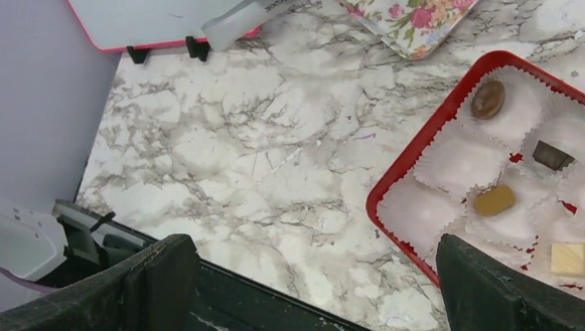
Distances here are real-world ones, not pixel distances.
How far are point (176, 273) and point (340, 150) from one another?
373mm

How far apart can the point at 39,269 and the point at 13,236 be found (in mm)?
50

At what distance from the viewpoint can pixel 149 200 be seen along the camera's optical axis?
0.674 meters

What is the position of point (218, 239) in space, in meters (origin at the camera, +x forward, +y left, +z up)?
(0.569, 0.093, -0.096)

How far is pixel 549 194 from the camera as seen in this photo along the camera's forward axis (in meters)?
0.336

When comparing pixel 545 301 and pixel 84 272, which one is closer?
pixel 545 301

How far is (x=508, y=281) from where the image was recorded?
0.303ft

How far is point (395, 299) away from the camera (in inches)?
16.13

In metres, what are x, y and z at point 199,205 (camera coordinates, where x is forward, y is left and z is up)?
(0.605, 0.124, -0.055)

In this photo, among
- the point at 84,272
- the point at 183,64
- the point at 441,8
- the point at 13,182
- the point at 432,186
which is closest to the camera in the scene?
the point at 432,186

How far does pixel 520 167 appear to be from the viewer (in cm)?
35.3

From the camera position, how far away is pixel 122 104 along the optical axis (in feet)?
2.571

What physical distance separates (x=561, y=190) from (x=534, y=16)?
174mm

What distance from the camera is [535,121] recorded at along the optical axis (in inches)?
14.36

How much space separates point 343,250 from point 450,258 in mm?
337

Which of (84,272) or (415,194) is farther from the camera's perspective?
(84,272)

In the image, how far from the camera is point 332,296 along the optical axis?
45.1 centimetres

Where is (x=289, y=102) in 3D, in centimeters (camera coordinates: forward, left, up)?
(55.4, 0.2, 7.9)

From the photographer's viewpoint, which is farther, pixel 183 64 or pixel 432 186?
pixel 183 64

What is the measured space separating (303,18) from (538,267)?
0.407 metres

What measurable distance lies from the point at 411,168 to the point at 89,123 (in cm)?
66.9

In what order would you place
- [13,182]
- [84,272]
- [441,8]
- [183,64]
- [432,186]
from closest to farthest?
[432,186], [441,8], [84,272], [183,64], [13,182]

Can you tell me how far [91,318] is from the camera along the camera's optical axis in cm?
8.7
